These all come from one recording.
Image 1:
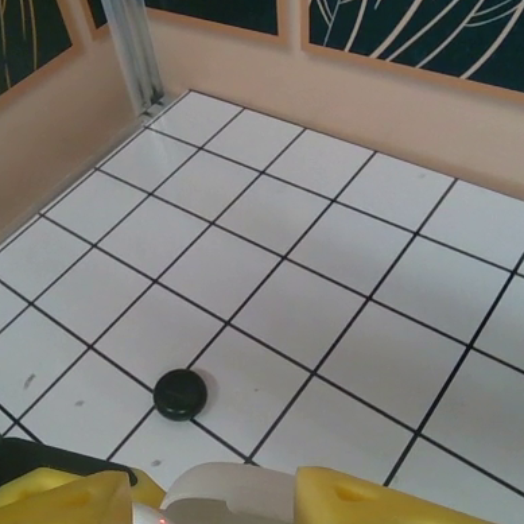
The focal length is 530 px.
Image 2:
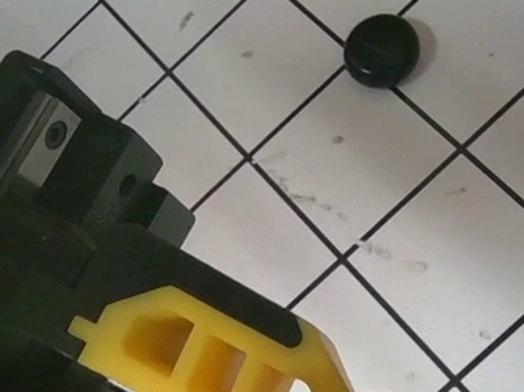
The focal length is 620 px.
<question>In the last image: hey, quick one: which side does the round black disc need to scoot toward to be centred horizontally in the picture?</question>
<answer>left</answer>
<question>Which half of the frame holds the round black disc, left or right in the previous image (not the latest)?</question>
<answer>left</answer>
